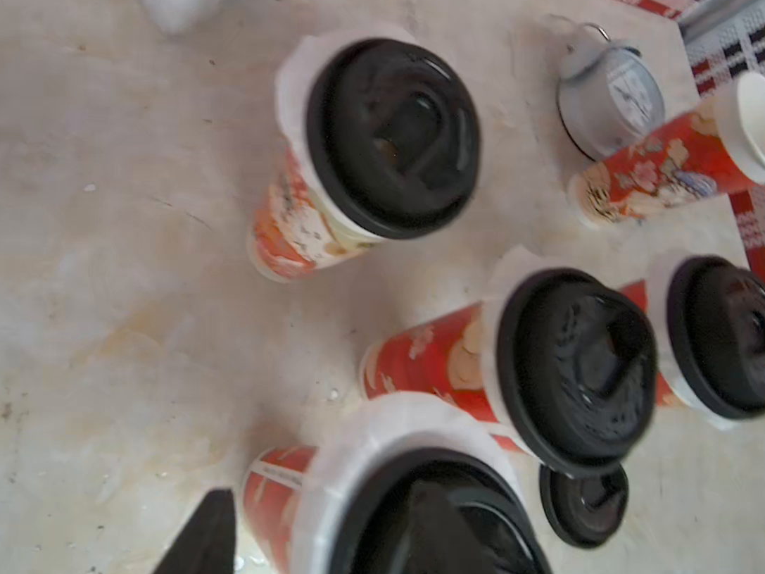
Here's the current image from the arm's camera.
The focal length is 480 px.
left/right distance from the fingertips to the black lid at (395,138)

About 3.2 centimeters to the right, I think.

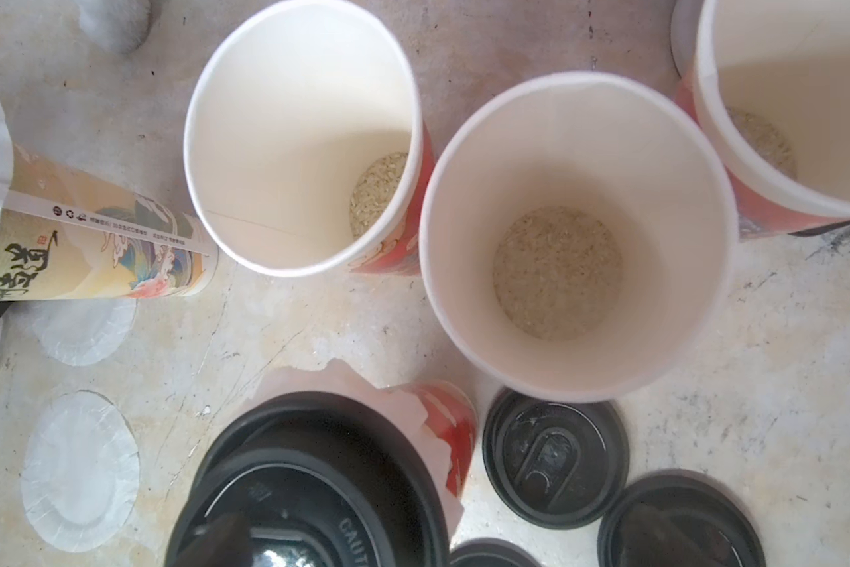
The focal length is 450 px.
left/right distance from the fingertips to the black lid at (557,449)

About 7.5 centimeters to the right, I think.

